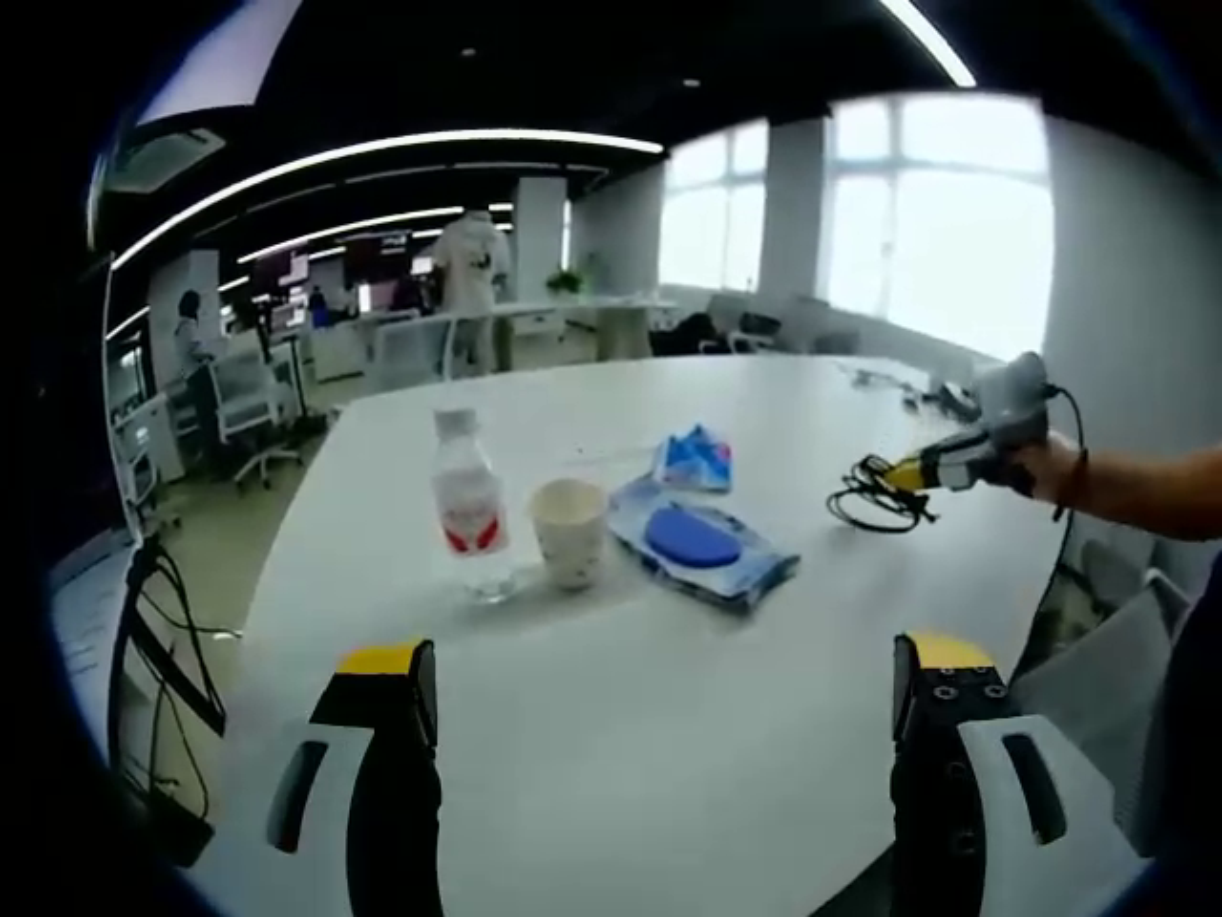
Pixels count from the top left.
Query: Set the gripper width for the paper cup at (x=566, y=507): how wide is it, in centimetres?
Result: 5.6 cm, roughly.
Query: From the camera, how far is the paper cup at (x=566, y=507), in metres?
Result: It's about 0.350 m away.
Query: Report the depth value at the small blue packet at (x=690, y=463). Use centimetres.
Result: The small blue packet at (x=690, y=463) sits about 52.1 cm away.
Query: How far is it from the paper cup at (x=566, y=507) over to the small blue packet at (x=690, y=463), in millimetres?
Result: ~216 mm
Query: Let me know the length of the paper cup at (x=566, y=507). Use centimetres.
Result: I'd put the paper cup at (x=566, y=507) at 9.9 cm.
